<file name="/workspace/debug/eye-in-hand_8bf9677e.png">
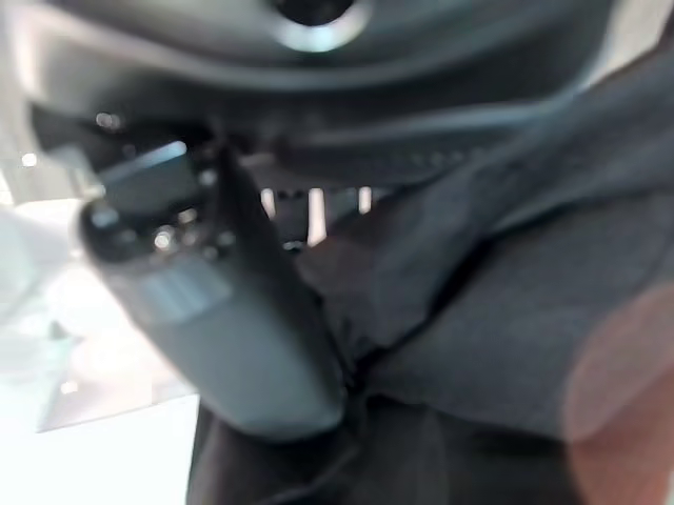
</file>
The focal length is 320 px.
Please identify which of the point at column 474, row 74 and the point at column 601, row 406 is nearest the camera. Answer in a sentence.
Out of the point at column 474, row 74 and the point at column 601, row 406, closest to the camera is the point at column 474, row 74.

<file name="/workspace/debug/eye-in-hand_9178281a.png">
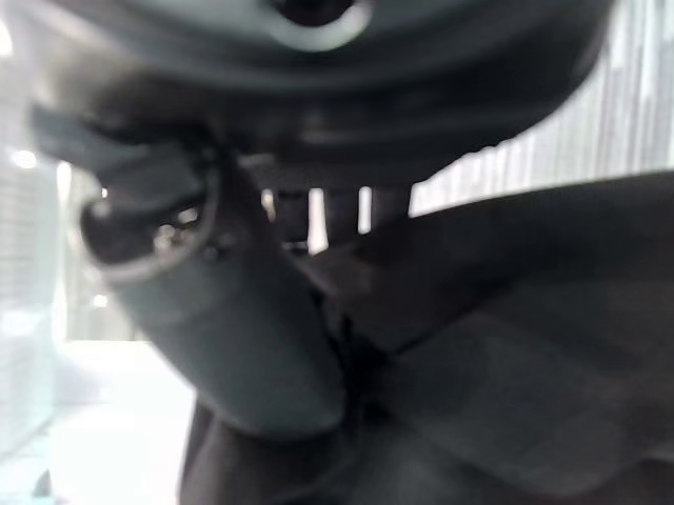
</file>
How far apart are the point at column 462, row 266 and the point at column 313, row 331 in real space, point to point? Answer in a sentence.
In the real scene, the point at column 462, row 266 and the point at column 313, row 331 are separated by 2.0 inches, point to point.

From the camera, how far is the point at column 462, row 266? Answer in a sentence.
As far as I can tell, the point at column 462, row 266 is 3.8 inches from the camera.

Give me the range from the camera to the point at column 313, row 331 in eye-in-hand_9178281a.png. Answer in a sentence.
The camera is separated from the point at column 313, row 331 in eye-in-hand_9178281a.png by 3.0 inches.

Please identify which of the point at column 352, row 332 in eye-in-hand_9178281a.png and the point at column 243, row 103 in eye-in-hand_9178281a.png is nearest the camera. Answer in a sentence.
Of the point at column 352, row 332 in eye-in-hand_9178281a.png and the point at column 243, row 103 in eye-in-hand_9178281a.png, the shallower in depth is the point at column 243, row 103 in eye-in-hand_9178281a.png.

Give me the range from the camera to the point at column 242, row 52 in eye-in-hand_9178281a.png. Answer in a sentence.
Relative to the camera, the point at column 242, row 52 in eye-in-hand_9178281a.png sits at a depth of 2.2 inches.

